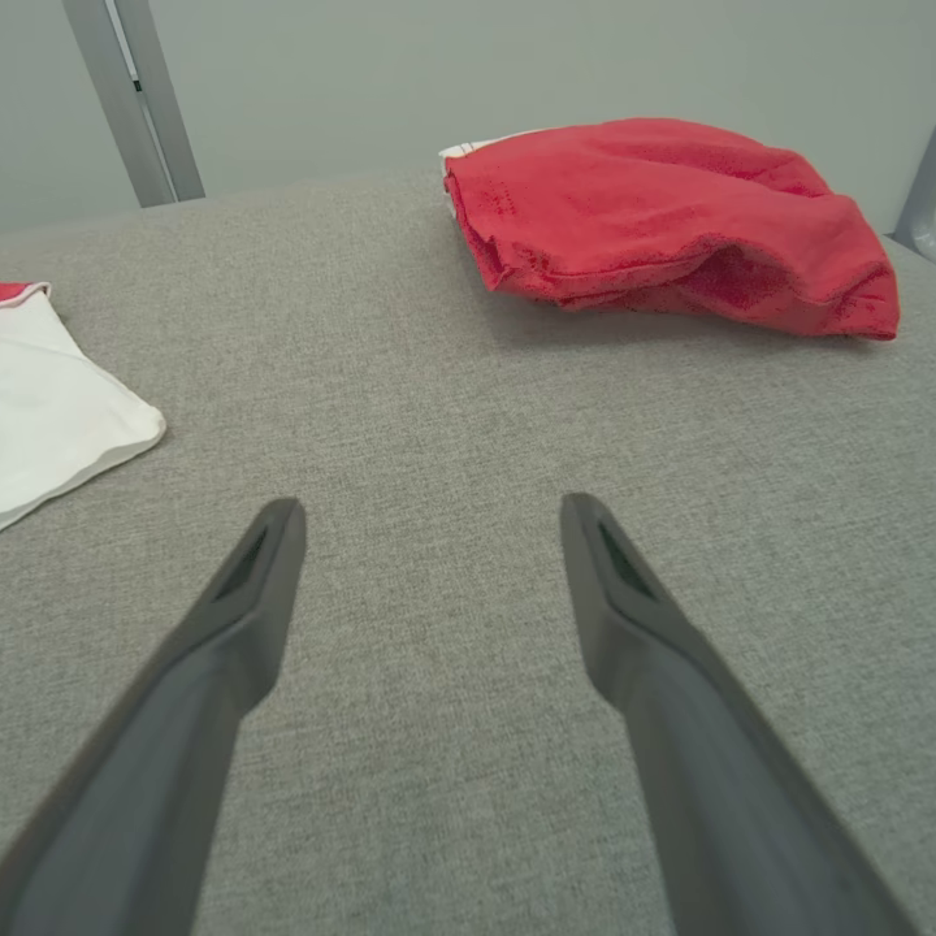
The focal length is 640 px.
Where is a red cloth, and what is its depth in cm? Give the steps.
Position in the image: (654, 216)
Edge pixels: (450, 195), (880, 243)
Apparent span = sqrt((880 - 450)^2 + (243 - 195)^2) = 433 px
Physical span: about 16.3 cm
Depth = focal length * physical span / apparent span = 640 * 16.3 / 433 = 24.1 cm
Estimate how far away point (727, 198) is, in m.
0.231
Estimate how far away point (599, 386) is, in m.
0.232
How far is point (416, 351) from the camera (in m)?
0.254
